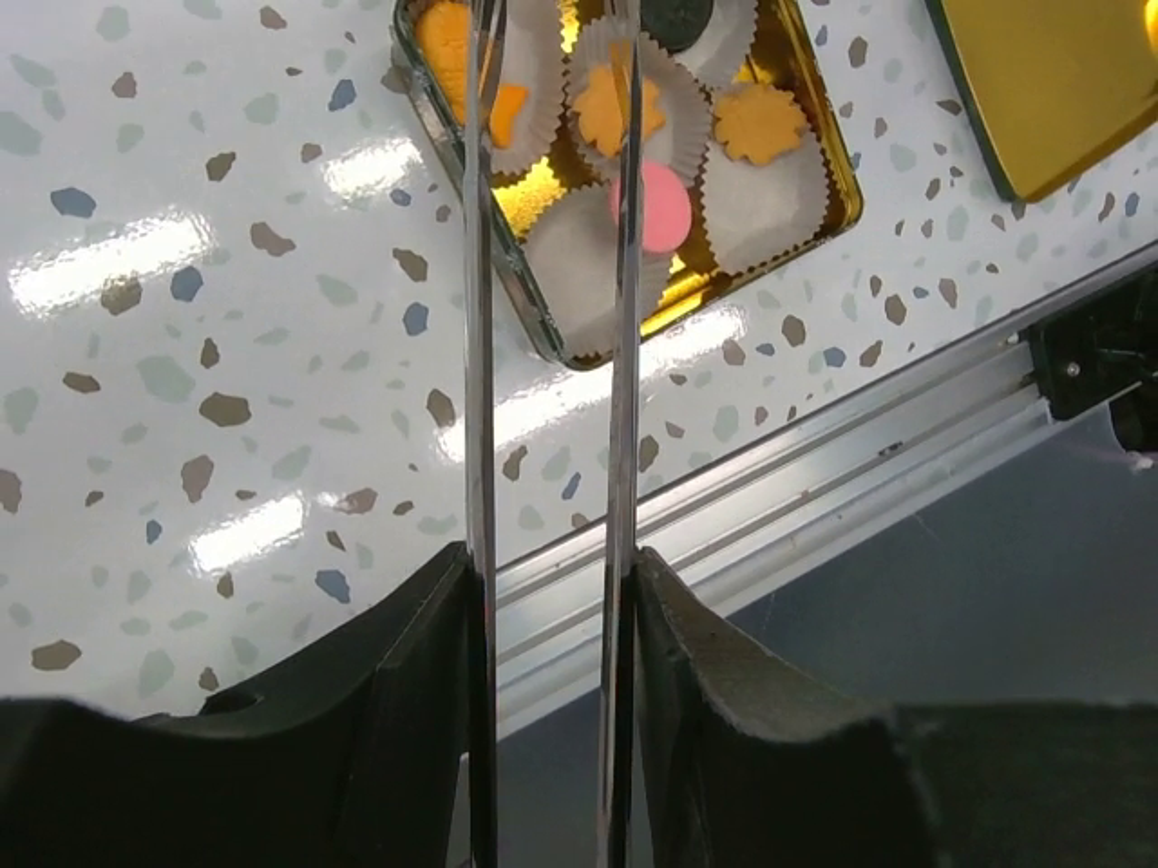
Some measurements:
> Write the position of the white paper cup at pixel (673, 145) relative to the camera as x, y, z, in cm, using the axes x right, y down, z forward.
(4.1, -14.4, 34.3)
